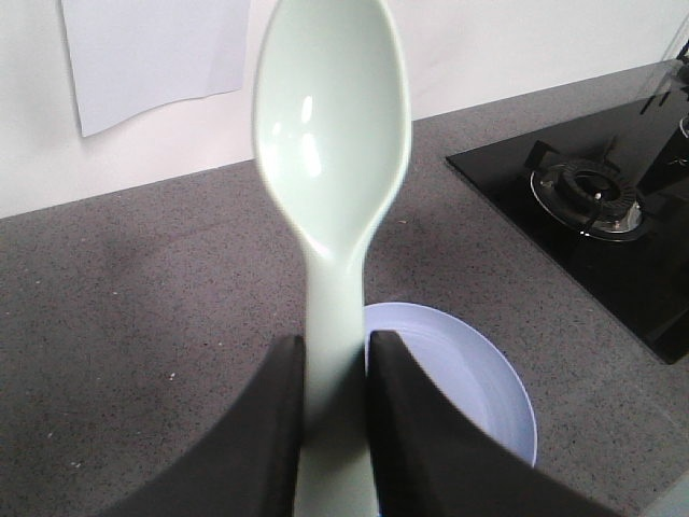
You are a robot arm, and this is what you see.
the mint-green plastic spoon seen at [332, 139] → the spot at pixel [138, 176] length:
577 mm.
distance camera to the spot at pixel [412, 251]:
664 mm.
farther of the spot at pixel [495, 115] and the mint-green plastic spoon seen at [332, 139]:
The spot at pixel [495, 115].
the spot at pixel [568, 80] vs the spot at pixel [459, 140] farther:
The spot at pixel [568, 80].
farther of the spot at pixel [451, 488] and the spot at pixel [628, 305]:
The spot at pixel [628, 305].
